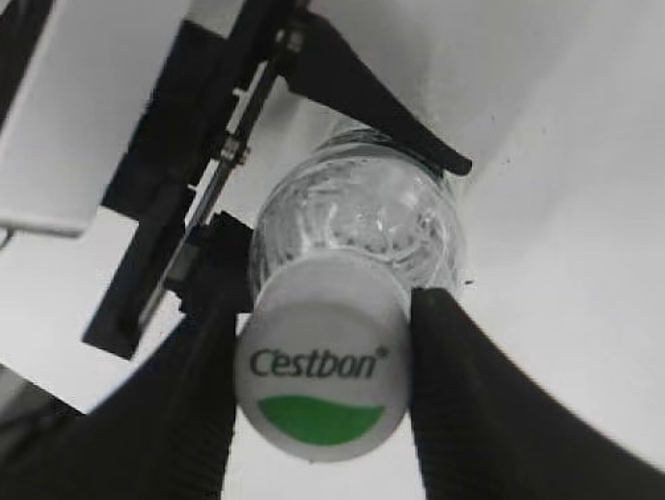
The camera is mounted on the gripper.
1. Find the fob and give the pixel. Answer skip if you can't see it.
skip
2. Say the depth of the spot at <191, 401>. I need it in centimeters.
8.6 cm.
3. Where in the image can you see a white cap? Answer skip if you can't see it.
<323, 373>
